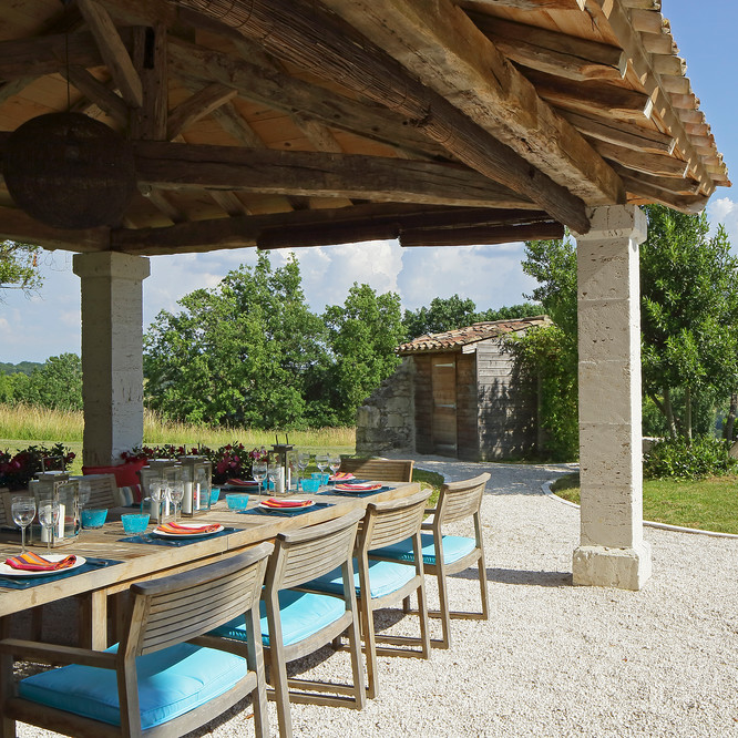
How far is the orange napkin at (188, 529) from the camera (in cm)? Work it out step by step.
Edges: (154, 529), (223, 528)
Actual span ≈ 26.2 cm
Apparent span = √((223 − 154)² + (529 − 528)²) = 69 px
Focal length ≈ 760 px
Depth = focal length × actual span / apparent span = 760 × 26.2 / 69 = 288.6 cm
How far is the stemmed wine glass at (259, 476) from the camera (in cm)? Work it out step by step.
Edges: (261, 459), (261, 494)
Actual span ≈ 18.1 cm
Apparent span = 494 − 459 = 35 px
Depth = focal length × actual span / apparent span = 760 × 18.1 / 35 = 393.0 cm
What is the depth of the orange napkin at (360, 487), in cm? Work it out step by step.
Edges: (333, 489), (382, 486)
Actual span ≈ 26.5 cm
Apparent span = √((382 − 333)² + (489 − 486)²) = 49 px
Depth = focal length × actual span / apparent span = 760 × 26.5 / 49 = 411.0 cm
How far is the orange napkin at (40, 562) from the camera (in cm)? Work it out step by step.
Edges: (6, 560), (74, 565)
Actual span ≈ 21.2 cm
Apparent span = √((74 − 6)² + (565 − 560)²) = 68 px
Depth = focal length × actual span / apparent span = 760 × 21.2 / 68 = 236.9 cm
